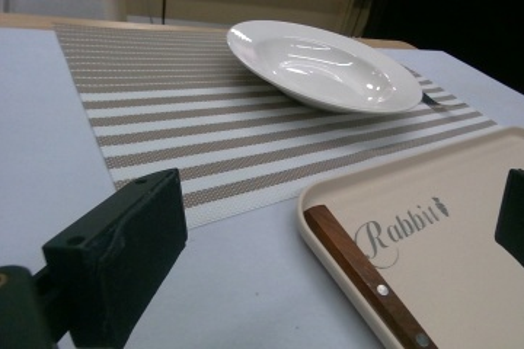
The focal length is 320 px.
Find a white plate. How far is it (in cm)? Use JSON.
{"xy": [326, 69], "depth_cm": 39.0}
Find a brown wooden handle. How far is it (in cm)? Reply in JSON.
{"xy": [371, 287], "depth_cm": 15.7}
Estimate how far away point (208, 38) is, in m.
0.391
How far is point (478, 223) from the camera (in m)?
0.241
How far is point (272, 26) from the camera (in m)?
0.377
